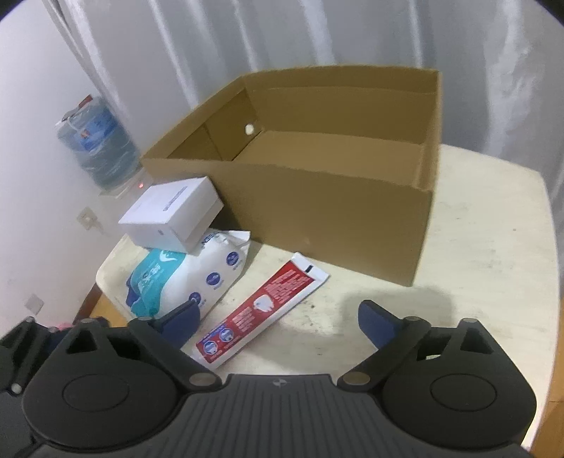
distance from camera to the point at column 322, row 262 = 225 millimeters
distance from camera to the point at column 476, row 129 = 308 millimeters
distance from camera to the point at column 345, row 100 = 298 millimeters
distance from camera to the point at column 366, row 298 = 195 millimeters
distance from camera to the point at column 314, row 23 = 325 millimeters
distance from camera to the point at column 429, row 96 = 233 millimeters
